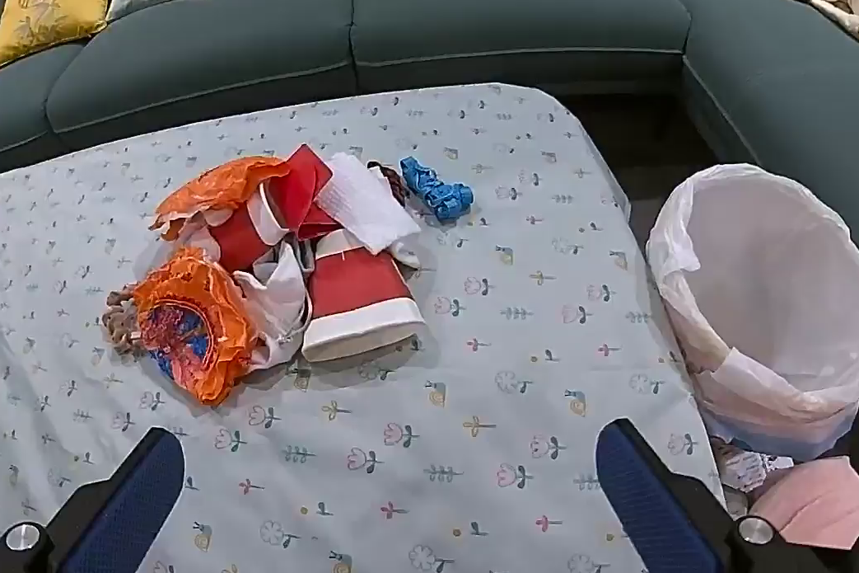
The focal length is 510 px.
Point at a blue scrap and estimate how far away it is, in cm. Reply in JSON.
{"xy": [445, 198], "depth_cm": 42.8}
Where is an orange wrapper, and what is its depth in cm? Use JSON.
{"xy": [193, 325], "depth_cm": 37.0}
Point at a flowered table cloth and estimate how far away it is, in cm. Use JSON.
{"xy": [385, 529], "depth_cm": 28.7}
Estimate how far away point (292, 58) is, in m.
0.882
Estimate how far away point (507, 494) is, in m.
0.292
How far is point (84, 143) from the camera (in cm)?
96.3
